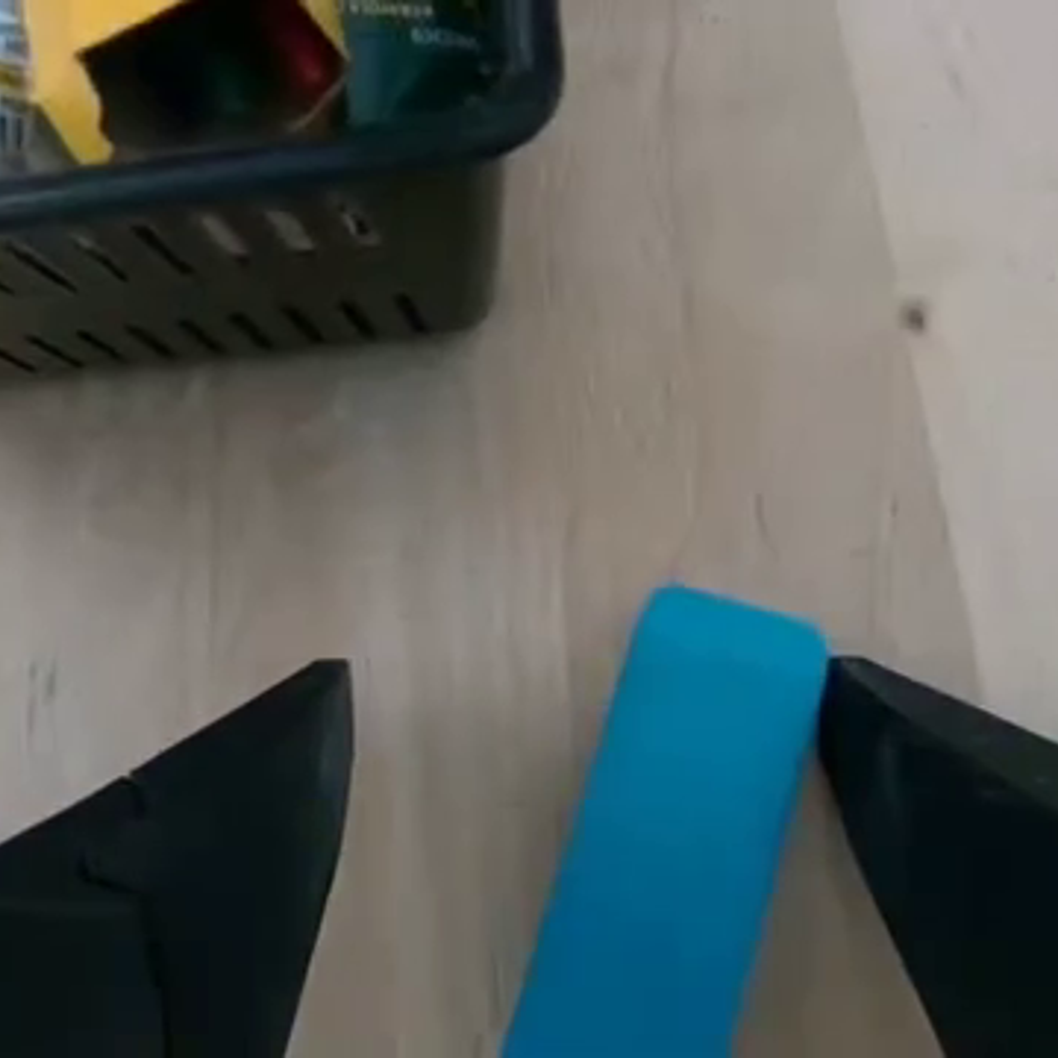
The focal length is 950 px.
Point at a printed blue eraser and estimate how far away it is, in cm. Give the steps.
Location: (650, 930)
Edge pixels: (577, 816), (775, 872)
Apparent size = √((775 - 577)² + (872 - 816)²) = 206 px
Physical size ≈ 1.9 cm
Depth = focal length · physical size / apparent size = 950 · 1.9 / 206 = 8.8 cm
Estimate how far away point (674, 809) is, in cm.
9.2
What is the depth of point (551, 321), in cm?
11.6
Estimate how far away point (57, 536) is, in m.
0.118
